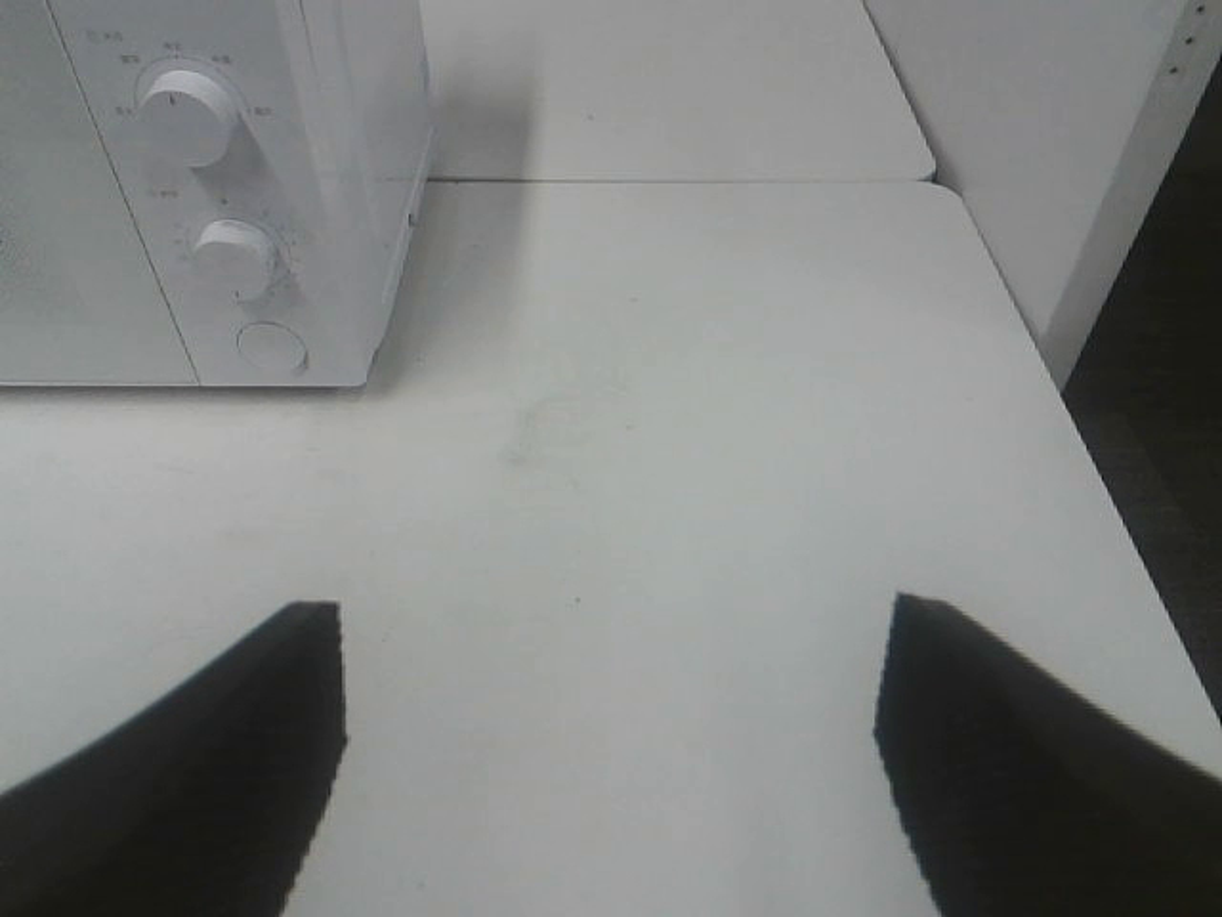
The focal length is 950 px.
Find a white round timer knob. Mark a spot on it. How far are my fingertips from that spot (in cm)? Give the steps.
Where the fingertips would meet: at (612, 668), depth ≈ 12.0 cm
White round timer knob: at (188, 113), depth ≈ 40.6 cm
Forward = object depth - fingertip depth = 40.6 - 12.0 = 28.6 cm
Right of the fingertips ≈ -17.8 cm
Down from the fingertips ≈ -16.1 cm
Straight-line distance = √(forward² + right² + down²) = √(28.6² + (-17.8)² + (-16.1)²) = 37.3 cm
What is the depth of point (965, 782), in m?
0.098
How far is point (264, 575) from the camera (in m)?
0.469
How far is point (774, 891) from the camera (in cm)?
36.9
